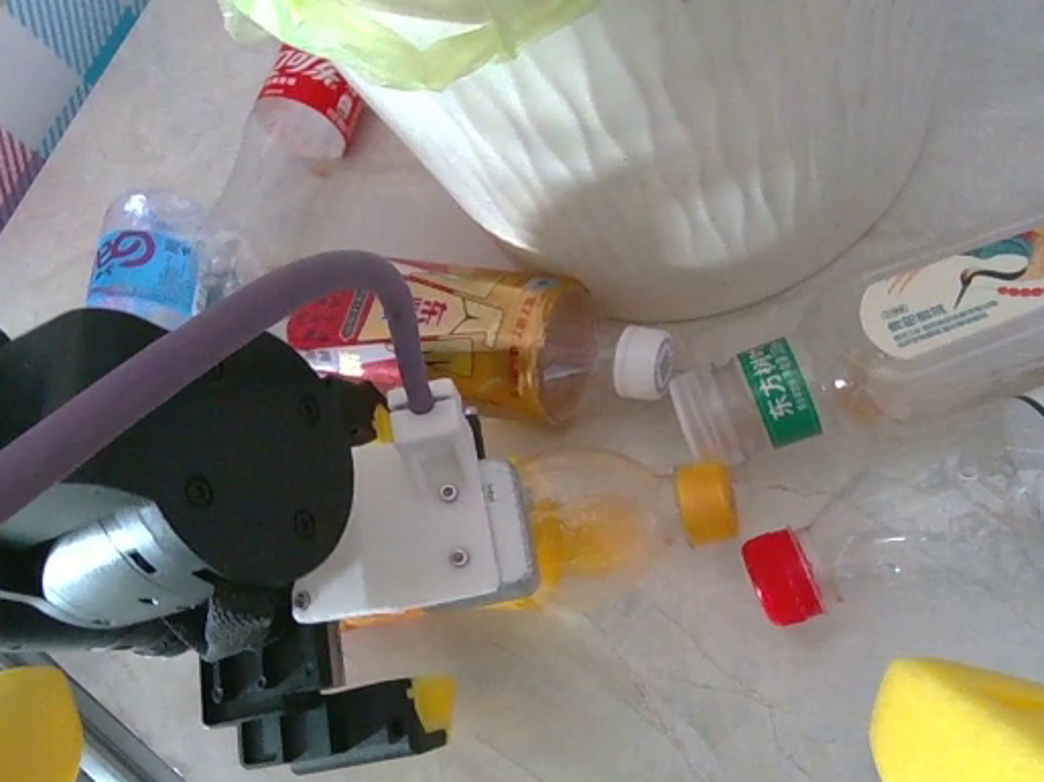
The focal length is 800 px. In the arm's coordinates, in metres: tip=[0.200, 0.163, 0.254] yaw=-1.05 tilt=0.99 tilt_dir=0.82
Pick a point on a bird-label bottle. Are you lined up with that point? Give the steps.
Bird-label bottle: at (1000, 311)
Where the gripper would land if it went straight down: (741, 773)
Error right in the image ~ 0.109 m
Error up in the image ~ 0.132 m
Image right, in the arm's axes = (cos(yaw), sin(yaw)) = (cos(-1.05), sin(-1.05)) = (0.498, -0.867)
Image up, in the arm's axes = (-sin(yaw), cos(yaw)) = (0.867, 0.498)
Move = error right * image right + error up * image up = 0.109 * (0.498, -0.867) + 0.132 * (0.867, 0.498) = (0.169, -0.029) m
New position = tip + move = (0.200, 0.163) + (0.169, -0.029) = (0.369, 0.134) m
Length of the move = sqrt(0.169**2 + (-0.029)**2) = 0.171 m
Lined up (within 0.02 m)? 0.171 >= 0.02, so no
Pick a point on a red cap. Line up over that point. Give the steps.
Red cap: at (778, 565)
Where the gripper would land if it went straight down: (741, 773)
Error right in the image ~ 0.027 m
Error up in the image ~ 0.063 m
Image right, in the arm's axes = (cos(yaw), sin(yaw)) = (cos(-1.05), sin(-1.05)) = (0.498, -0.867)
Image up, in the arm's axes = (-sin(yaw), cos(yaw)) = (0.867, 0.498)
Move = error right * image right + error up * image up = 0.027 * (0.498, -0.867) + 0.063 * (0.867, 0.498) = (0.068, 0.008) m
New position = tip + move = (0.200, 0.163) + (0.068, 0.008) = (0.268, 0.171) m
Length of the move = sqrt(0.068**2 + 0.008**2) = 0.068 m
Lined up already (within 0.02 m)? 0.068 >= 0.02, so no
